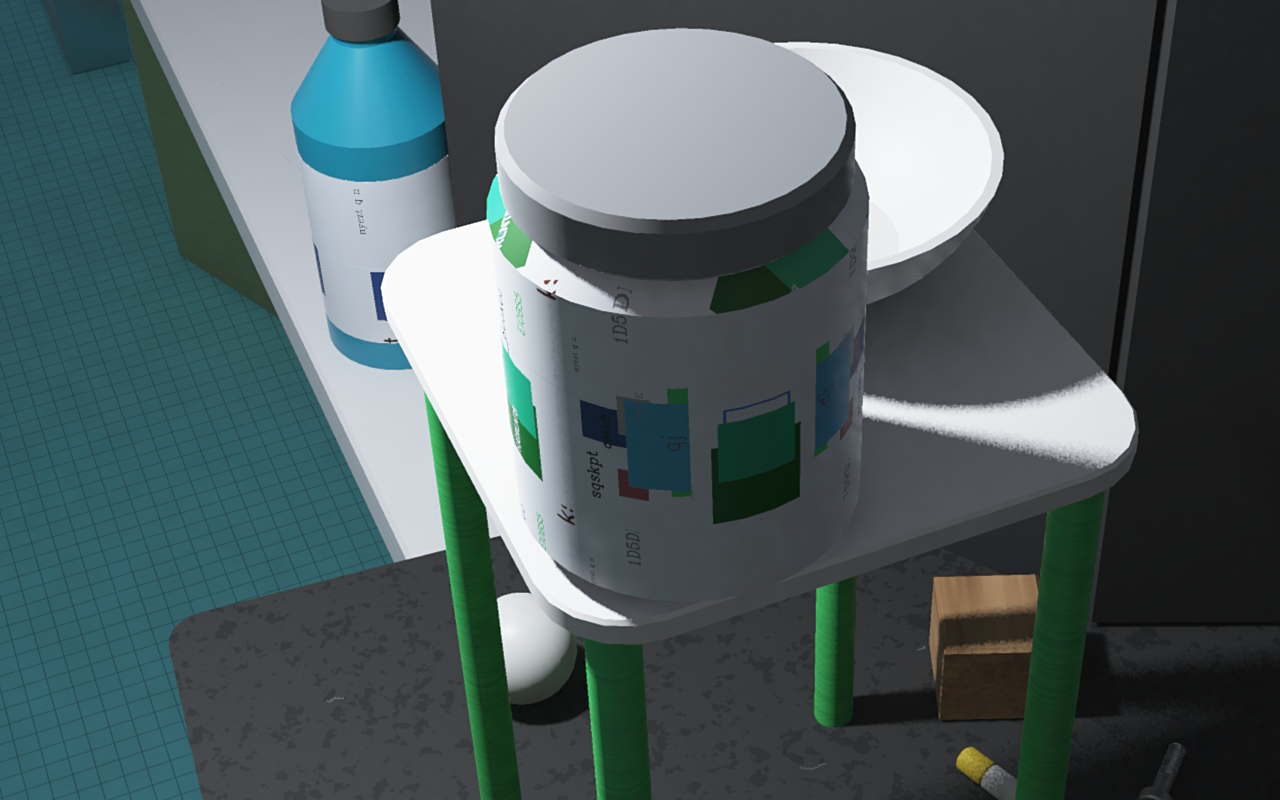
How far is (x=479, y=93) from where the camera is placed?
840mm

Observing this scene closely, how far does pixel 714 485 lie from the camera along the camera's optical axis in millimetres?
456

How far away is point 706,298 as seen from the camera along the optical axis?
426mm

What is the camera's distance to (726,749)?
763mm

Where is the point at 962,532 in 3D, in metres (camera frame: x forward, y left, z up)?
(0.506, -0.075, -0.031)

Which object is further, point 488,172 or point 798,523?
point 488,172

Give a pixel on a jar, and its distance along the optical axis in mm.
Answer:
(682,310), 426 mm

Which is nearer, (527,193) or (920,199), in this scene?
(527,193)

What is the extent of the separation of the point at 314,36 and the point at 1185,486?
0.578m

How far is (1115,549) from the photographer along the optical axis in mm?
773

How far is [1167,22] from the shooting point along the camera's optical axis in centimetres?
64.1

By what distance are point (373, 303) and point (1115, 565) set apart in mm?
327

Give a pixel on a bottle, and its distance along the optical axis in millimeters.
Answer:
(370,167), 863 millimeters

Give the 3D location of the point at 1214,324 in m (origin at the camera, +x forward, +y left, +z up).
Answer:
(0.705, -0.187, 0.025)

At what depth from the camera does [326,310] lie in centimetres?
93.7

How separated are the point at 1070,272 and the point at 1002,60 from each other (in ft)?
0.257

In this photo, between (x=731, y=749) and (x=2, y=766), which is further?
(x=2, y=766)

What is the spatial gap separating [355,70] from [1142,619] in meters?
0.369

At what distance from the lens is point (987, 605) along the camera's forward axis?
760 millimetres
